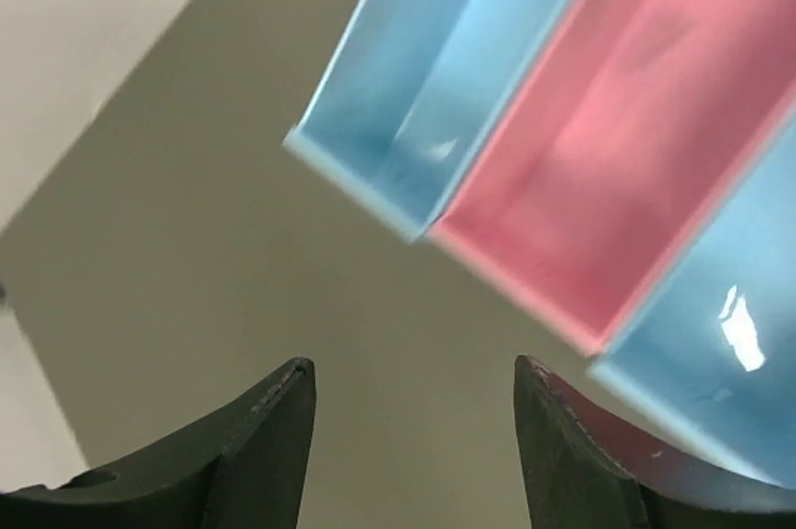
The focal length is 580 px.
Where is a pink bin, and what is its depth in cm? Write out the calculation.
Pixel: (686, 49)
Edge pixels: (564, 22), (748, 158)
Span in pixels = √((748 − 564)² + (158 − 22)²) = 229 px
Physical span ≈ 9.2 cm
Depth = focal length × physical span ÷ span in pixels = 580 × 9.2 ÷ 229 = 23.3 cm
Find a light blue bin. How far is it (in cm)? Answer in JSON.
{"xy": [454, 18], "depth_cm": 27.2}
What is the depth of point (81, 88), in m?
0.374
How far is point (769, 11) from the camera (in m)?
0.218
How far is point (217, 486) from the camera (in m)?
0.080
